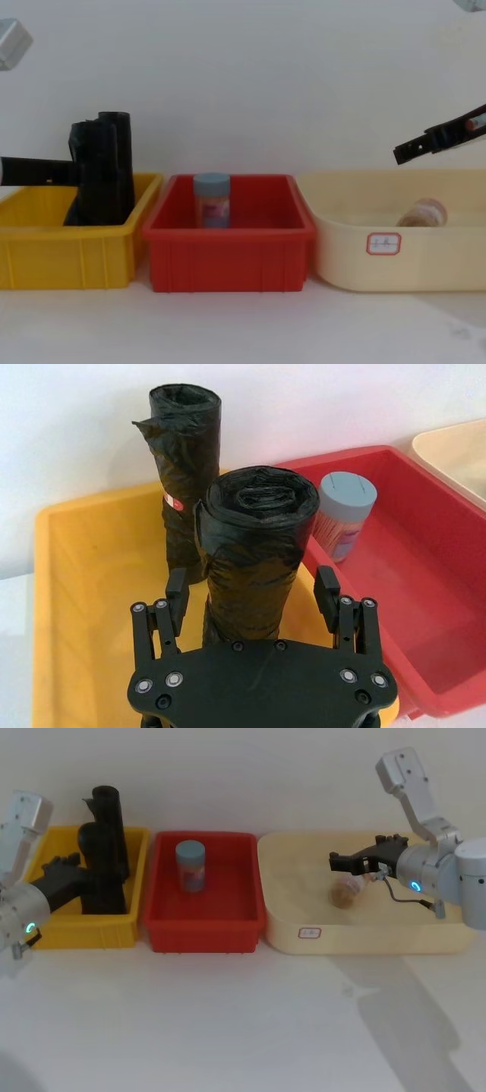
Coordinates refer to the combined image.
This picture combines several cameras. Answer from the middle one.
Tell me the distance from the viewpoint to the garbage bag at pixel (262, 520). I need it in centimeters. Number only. 11.5
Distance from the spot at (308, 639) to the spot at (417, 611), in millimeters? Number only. 127
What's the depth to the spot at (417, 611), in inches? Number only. 10.9
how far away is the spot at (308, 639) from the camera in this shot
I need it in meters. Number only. 0.222
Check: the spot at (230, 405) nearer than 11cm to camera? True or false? false
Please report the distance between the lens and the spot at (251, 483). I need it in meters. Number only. 0.131
